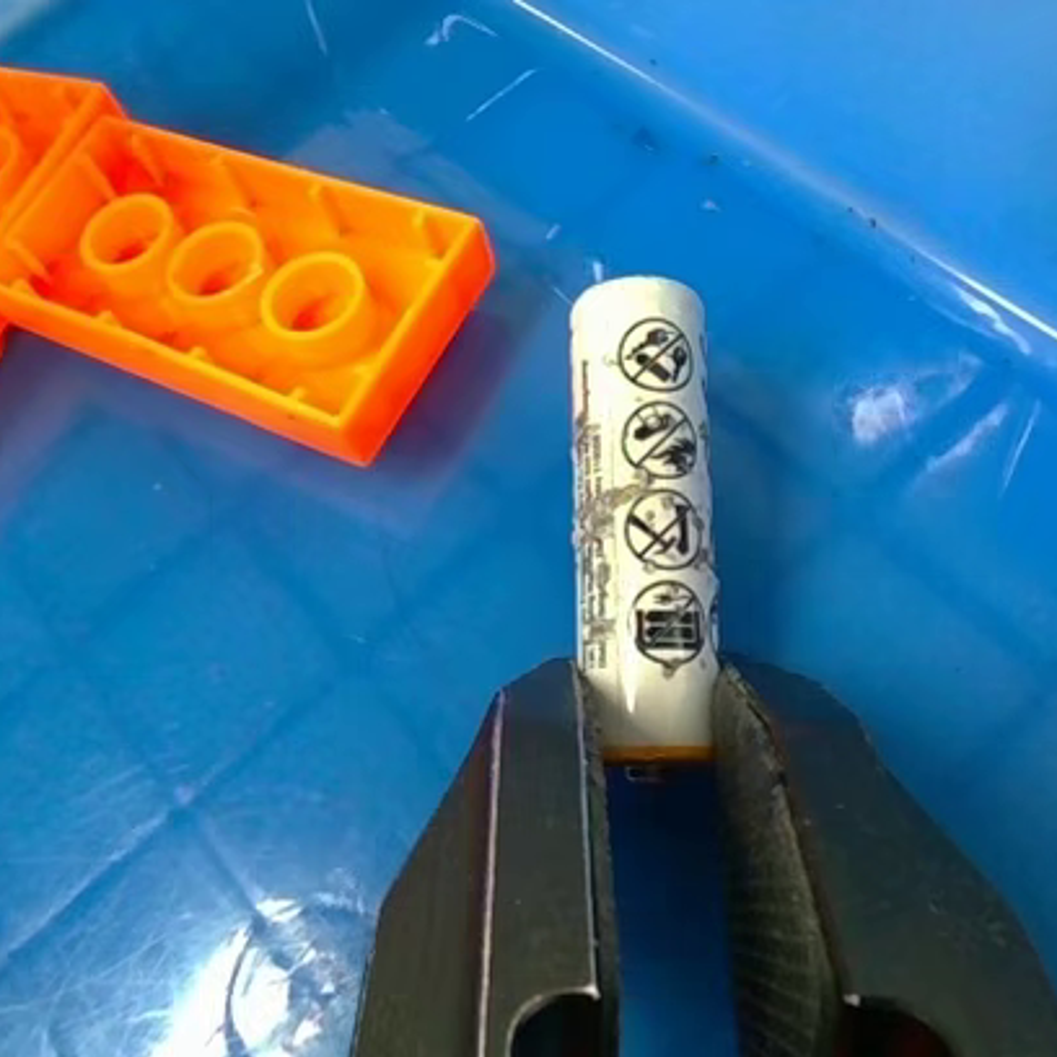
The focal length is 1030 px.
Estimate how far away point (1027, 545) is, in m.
0.108
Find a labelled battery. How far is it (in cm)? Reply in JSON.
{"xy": [646, 581], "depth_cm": 9.6}
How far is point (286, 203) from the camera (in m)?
0.130
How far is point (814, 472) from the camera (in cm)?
11.6
